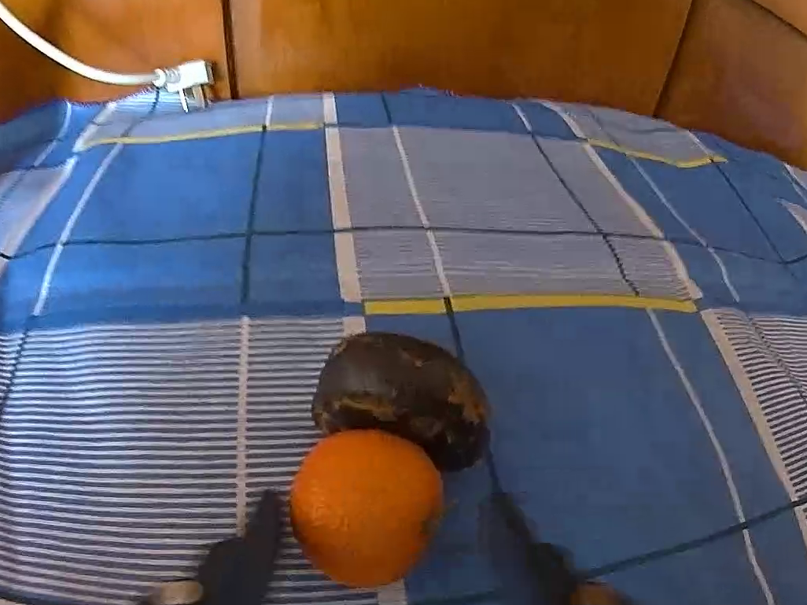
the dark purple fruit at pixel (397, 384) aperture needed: 2.4 cm
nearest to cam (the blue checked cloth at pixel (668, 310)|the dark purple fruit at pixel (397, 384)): The dark purple fruit
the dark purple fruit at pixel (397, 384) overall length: 4.4 cm
